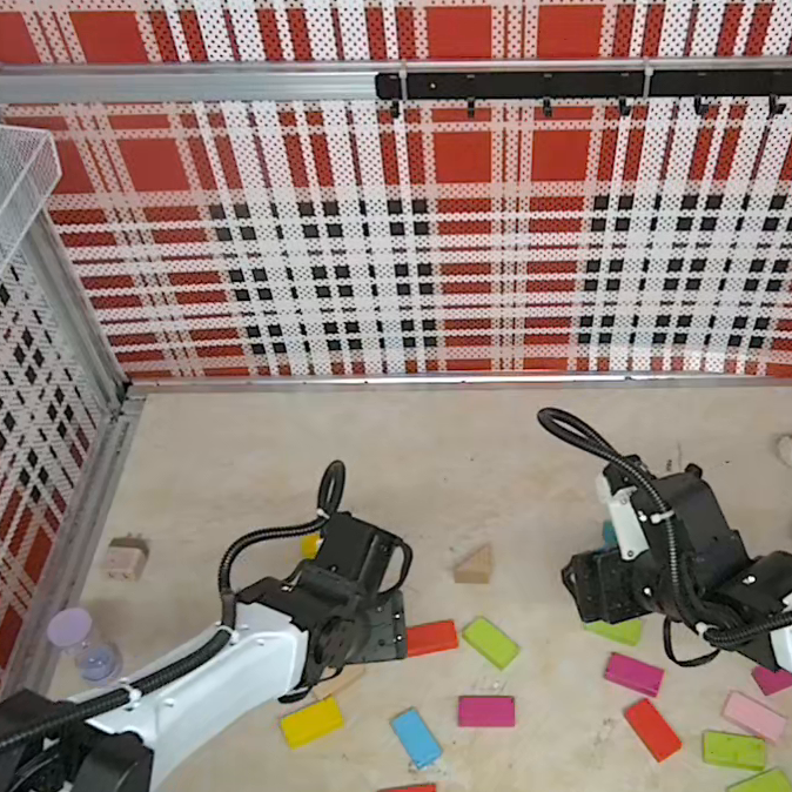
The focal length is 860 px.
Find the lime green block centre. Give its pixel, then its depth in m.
(481, 633), 0.974 m
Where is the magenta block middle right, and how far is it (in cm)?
(618, 668), 94.7 cm
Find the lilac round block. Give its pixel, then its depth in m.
(62, 625), 0.892 m
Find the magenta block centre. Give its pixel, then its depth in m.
(471, 711), 0.919 m
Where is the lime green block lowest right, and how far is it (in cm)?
(760, 791), 86.6 cm
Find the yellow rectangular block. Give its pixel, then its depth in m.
(311, 720), 0.914 m
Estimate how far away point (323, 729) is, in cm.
90.6
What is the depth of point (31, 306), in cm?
107.9
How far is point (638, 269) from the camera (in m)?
1.158
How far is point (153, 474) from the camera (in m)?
1.155
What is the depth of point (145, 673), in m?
0.529
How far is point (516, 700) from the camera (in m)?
0.925
